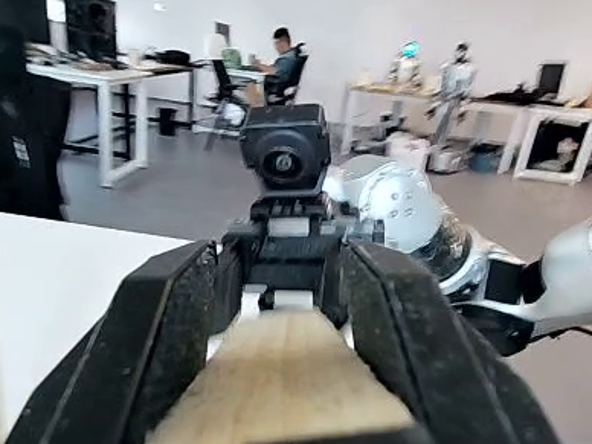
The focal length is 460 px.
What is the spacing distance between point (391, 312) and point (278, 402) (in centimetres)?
2.1

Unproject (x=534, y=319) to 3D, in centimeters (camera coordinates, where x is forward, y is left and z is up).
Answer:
(37.8, -18.7, -7.7)

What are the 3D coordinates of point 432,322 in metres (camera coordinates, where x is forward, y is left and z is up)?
(0.068, -0.019, -0.014)

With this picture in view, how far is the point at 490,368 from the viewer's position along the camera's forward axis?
0.063 meters

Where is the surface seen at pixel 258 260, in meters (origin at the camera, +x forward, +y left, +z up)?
(0.230, 0.019, -0.019)

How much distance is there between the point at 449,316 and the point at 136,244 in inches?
27.16

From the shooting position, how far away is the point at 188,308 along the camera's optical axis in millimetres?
78

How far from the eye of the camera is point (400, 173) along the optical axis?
0.338 metres

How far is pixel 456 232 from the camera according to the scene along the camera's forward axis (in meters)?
0.368

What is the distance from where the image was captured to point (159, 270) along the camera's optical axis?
0.077 meters

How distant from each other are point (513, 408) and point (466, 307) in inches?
13.56

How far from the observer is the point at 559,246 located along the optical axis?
367 mm

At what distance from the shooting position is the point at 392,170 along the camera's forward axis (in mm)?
338

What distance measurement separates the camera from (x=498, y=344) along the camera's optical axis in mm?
386

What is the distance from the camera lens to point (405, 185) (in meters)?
0.338

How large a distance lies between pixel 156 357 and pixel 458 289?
348 millimetres

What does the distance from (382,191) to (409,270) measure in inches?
10.30

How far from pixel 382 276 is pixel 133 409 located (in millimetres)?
42
